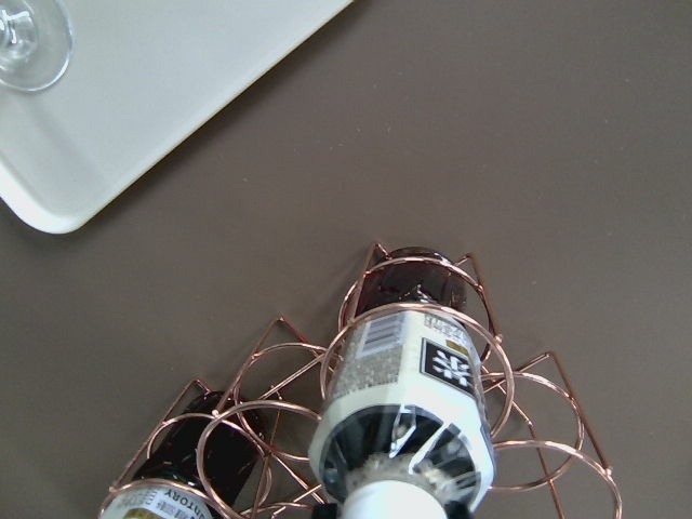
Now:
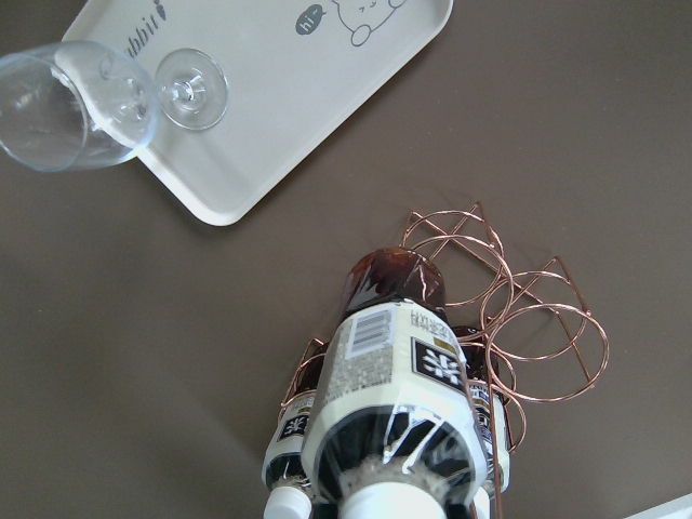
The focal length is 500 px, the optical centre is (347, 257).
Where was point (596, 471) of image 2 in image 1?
out of view
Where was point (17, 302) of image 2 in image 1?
out of view
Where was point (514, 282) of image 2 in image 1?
hidden
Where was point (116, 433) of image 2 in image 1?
out of view
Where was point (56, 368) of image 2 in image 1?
out of view
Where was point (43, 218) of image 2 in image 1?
out of view
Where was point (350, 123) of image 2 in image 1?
[246, 105]
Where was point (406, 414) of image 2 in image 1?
moved
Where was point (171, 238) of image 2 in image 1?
out of view
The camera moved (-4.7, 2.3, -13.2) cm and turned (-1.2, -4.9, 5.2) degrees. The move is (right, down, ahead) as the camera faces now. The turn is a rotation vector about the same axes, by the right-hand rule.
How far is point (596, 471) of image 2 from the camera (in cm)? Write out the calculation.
Match in image 1: out of view, so can't triangulate
Depth ≈ 53.6 cm
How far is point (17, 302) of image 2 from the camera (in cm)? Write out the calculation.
Match in image 1: out of view, so can't triangulate
Depth ≈ 58.1 cm
